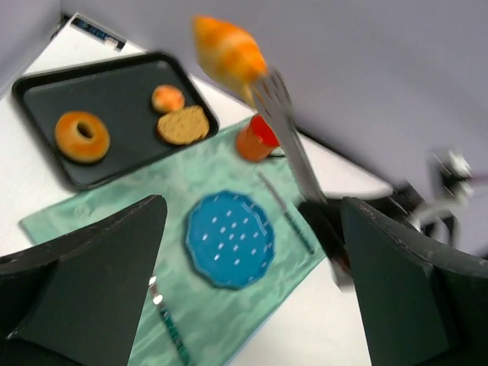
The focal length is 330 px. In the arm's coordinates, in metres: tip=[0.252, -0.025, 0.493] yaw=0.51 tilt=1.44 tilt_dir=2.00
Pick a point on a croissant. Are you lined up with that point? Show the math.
Croissant: pixel (230, 57)
Going straight down, the gripper lands at: (92, 312)
Error right in the image ≈ 0.039 m
Error up in the image ≈ 0.245 m
Image right, in the arm's axes = (cos(yaw), sin(yaw)) = (cos(0.51), sin(0.51)) = (0.873, 0.488)
Image up, in the arm's axes = (-sin(yaw), cos(yaw)) = (-0.488, 0.873)
Move = error right * image right + error up * image up = 0.039 * (0.873, 0.488) + 0.245 * (-0.488, 0.873) = (-0.086, 0.233) m
New position = tip + move = (0.252, -0.025) + (-0.086, 0.233) = (0.166, 0.208) m
Distance to move = sqrt((-0.086)^2 + 0.233^2) = 0.248 m
Lined up (within 0.02 m)? 0.248 >= 0.02, so no
